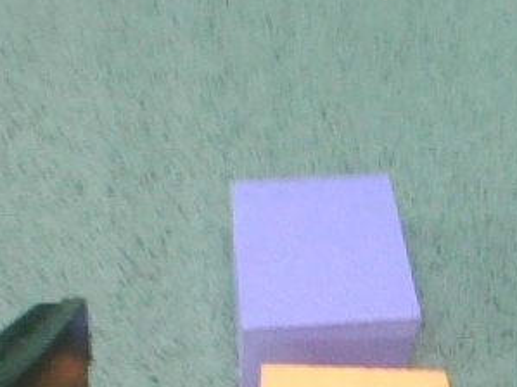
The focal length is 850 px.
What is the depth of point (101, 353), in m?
0.330
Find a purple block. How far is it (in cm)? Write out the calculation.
Position in the image: (325, 289)
Edge pixels: (237, 294), (413, 286)
Apparent span = sqrt((413 - 237)^2 + (294 - 286)^2) = 176 px
True span: about 5.9 cm
Distance from the camera = focal length * true span / apparent span = 850 * 5.9 / 176 = 28.5 cm
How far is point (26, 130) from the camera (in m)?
0.404
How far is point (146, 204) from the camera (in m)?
0.378
